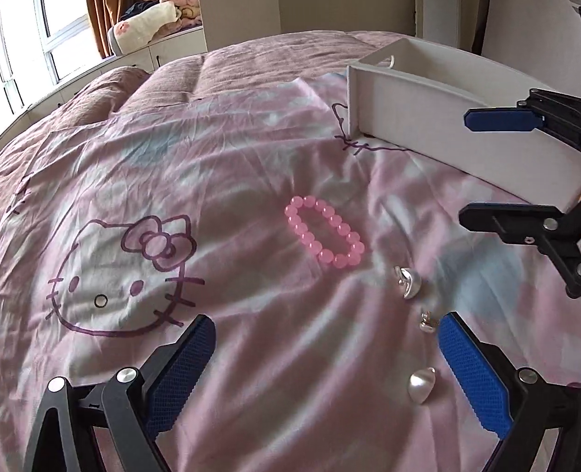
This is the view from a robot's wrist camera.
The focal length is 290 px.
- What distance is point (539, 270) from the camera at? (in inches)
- 7.3 inches
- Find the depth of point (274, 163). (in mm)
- 297 millimetres
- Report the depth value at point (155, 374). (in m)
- 0.073 metres
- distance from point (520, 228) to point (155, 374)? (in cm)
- 15.6 centimetres
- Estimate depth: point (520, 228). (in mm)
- 99 millimetres
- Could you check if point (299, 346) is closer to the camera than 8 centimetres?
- No
